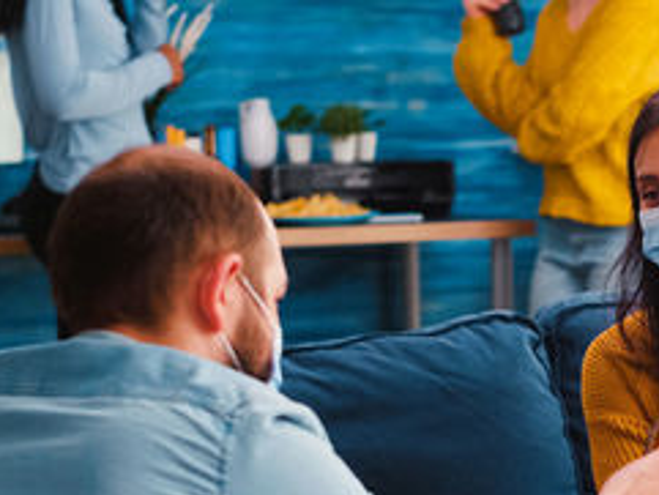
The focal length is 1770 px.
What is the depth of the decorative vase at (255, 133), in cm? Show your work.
Edges: (257, 97), (259, 168)
Physical span ≈ 23.4 cm
Span in pixels = sqrt((259 - 257)^2 + (168 - 97)^2) = 71 px
Depth = focal length * physical span / span in pixels = 1770 * 23.4 / 71 = 583.4 cm
